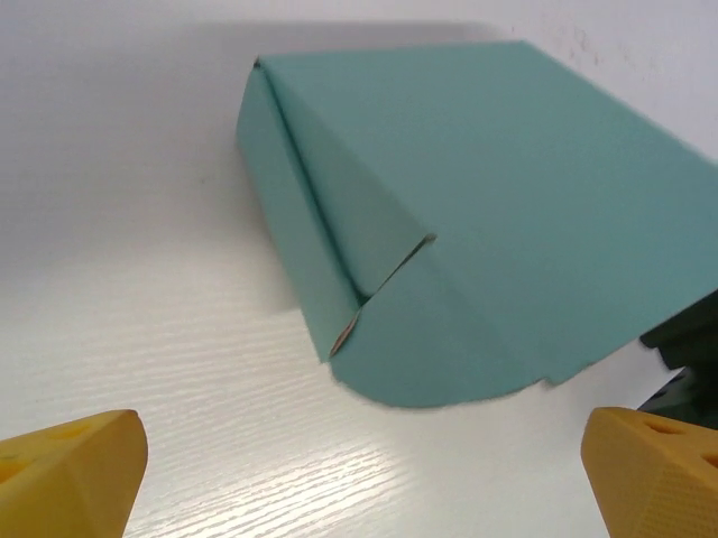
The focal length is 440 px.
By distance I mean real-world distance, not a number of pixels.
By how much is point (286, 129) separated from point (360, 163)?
35 mm

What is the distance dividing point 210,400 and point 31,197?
9.8cm

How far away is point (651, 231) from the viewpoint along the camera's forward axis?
12.8cm

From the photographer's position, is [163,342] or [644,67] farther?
[644,67]

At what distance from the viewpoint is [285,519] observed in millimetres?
188

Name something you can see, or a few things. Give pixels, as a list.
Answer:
- box [494, 213]

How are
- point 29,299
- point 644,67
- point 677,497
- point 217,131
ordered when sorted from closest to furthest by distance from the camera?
point 677,497 → point 29,299 → point 217,131 → point 644,67

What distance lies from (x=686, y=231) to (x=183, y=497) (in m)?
0.199

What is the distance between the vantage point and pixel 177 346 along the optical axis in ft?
0.563

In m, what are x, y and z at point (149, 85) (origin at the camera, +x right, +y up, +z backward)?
(-0.080, 0.071, -0.170)

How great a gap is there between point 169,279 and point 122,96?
2.81 inches

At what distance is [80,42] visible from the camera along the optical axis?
0.524 feet

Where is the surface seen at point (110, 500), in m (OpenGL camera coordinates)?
(-0.046, -0.043, -0.081)

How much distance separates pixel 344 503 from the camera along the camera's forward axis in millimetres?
201

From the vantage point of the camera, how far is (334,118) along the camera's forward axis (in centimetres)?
12.6

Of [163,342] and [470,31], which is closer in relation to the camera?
[163,342]

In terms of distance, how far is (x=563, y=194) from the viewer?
5.06 inches

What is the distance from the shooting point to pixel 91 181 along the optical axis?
0.160 meters
